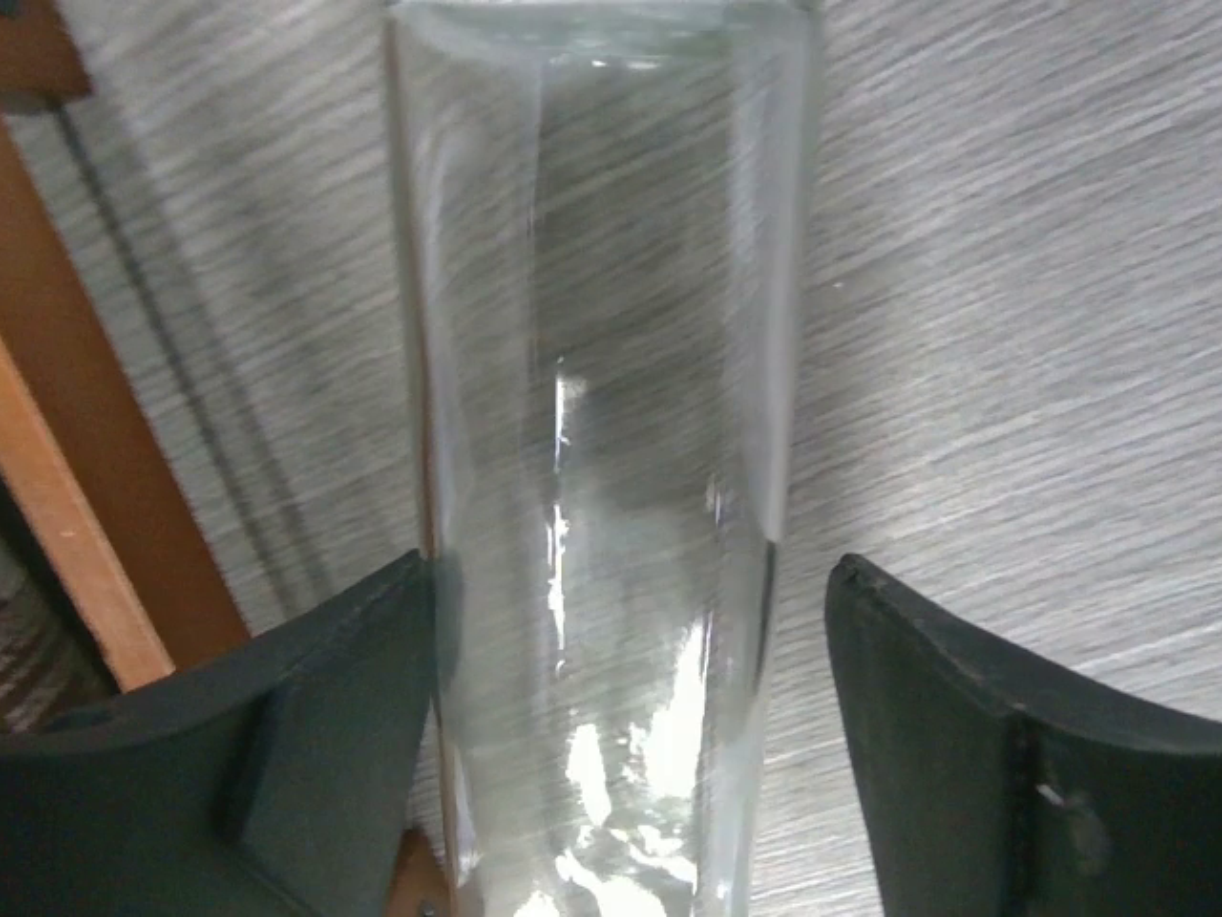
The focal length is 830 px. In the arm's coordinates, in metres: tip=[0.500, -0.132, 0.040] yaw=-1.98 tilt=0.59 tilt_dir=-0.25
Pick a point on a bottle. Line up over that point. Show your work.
Bottle: at (604, 119)
Where the gripper would land: (641, 531)
Gap right in the image ≈ -0.006 m
Gap up in the image ≈ 0.077 m
Image right, in the arm's axes = (cos(yaw), sin(yaw)) = (cos(-1.98), sin(-1.98)) = (-0.398, -0.917)
Image up, in the arm's axes = (-sin(yaw), cos(yaw)) = (0.917, -0.398)
Move = gap right * image right + gap up * image up = -0.006 * (-0.398, -0.917) + 0.077 * (0.917, -0.398) = (0.073, -0.025) m
New position = tip + move = (0.500, -0.132) + (0.073, -0.025) = (0.573, -0.157) m
Distance to move = sqrt(0.073^2 + (-0.025)^2) = 0.077 m
Lined up to begin with (within 0.02 m)? 0.077 >= 0.02, so no
